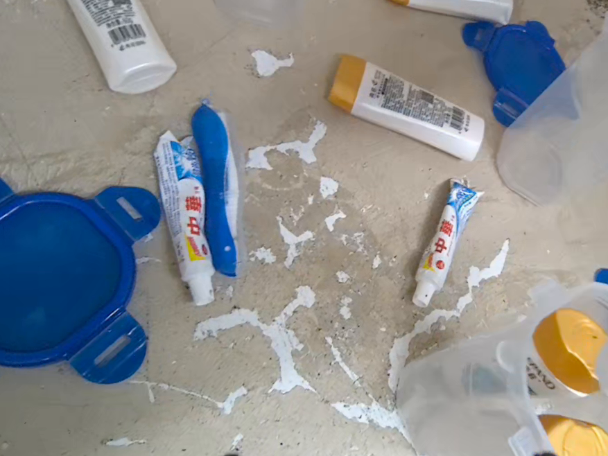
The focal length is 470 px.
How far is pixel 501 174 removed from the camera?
35.2 centimetres

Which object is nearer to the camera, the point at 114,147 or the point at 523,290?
the point at 114,147

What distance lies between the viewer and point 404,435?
281 mm

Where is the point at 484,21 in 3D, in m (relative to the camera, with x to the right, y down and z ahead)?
(0.165, -0.176, 0.398)

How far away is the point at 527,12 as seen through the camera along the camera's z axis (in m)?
0.428

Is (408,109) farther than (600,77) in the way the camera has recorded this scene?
Yes

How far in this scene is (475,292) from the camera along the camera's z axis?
32.0cm

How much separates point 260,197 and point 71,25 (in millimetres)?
156

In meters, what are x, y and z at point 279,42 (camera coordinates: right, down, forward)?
(-0.015, -0.129, 0.355)

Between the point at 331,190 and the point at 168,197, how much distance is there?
4.03 inches

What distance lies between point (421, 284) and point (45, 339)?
0.682 ft

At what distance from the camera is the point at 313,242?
0.309 m

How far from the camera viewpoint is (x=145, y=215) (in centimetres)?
29.3

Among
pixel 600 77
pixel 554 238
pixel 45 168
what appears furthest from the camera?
pixel 554 238

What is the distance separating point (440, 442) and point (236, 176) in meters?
0.188

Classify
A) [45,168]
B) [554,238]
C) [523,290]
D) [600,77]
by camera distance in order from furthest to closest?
[554,238] → [523,290] → [45,168] → [600,77]

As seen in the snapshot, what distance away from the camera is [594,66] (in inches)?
9.98

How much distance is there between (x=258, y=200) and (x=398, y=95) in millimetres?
122

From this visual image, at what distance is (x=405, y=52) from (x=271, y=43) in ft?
0.360

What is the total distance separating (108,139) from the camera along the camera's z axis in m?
0.307

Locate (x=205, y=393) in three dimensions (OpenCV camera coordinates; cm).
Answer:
(-5.0, 8.5, 27.1)

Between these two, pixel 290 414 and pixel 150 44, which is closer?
pixel 290 414

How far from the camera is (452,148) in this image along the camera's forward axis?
1.099 ft
